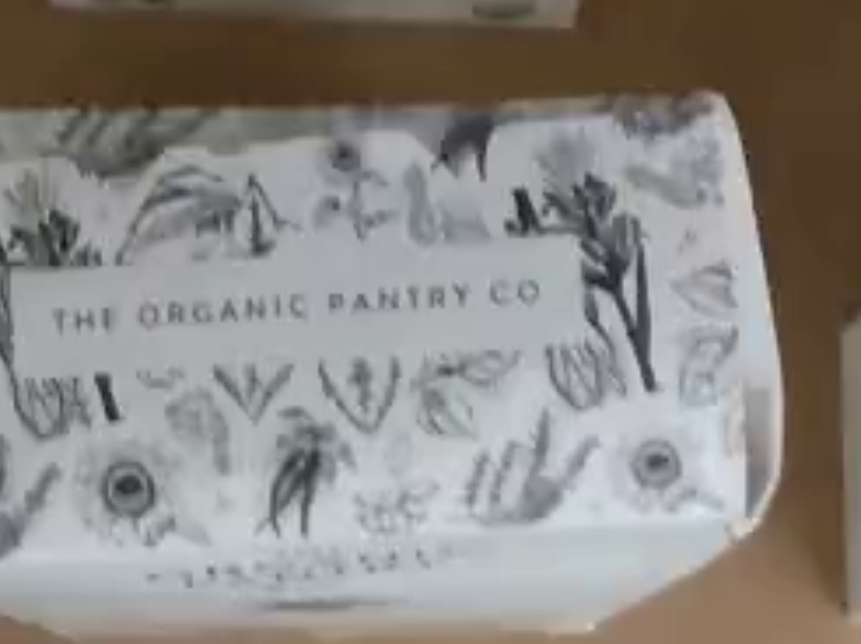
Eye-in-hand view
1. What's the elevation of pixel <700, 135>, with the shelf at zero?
Its height is 19.2 centimeters.
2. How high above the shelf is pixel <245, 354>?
Its height is 18.6 centimeters.
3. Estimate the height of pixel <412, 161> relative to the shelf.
Its height is 19.0 centimeters.
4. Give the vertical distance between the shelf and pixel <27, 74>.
Its height is 0.0 centimeters.
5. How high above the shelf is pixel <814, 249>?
It's 0.0 centimeters up.
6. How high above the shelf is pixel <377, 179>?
It's 18.9 centimeters up.
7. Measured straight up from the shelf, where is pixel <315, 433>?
It's 18.5 centimeters up.
